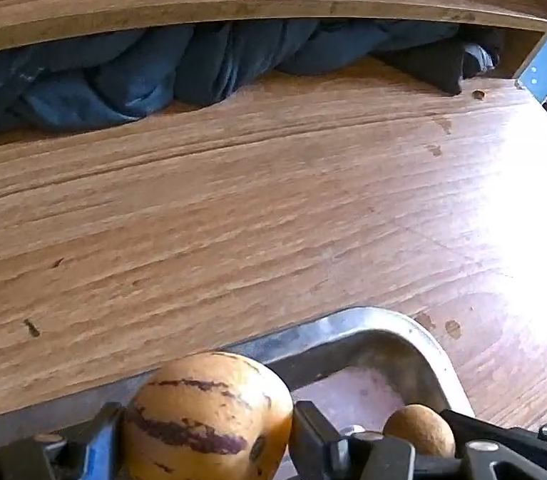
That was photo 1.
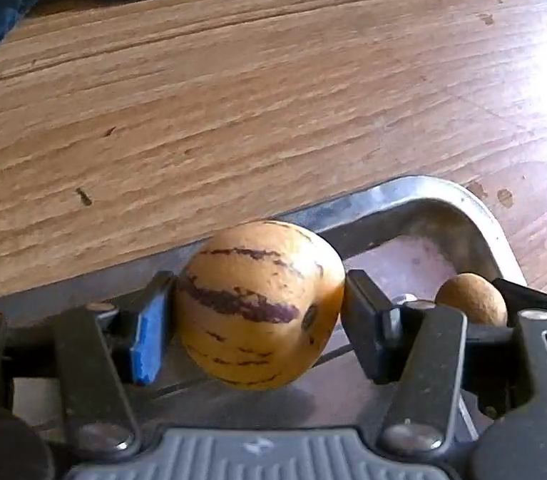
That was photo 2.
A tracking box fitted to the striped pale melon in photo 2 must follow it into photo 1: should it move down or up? down
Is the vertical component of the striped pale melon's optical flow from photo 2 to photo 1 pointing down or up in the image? down
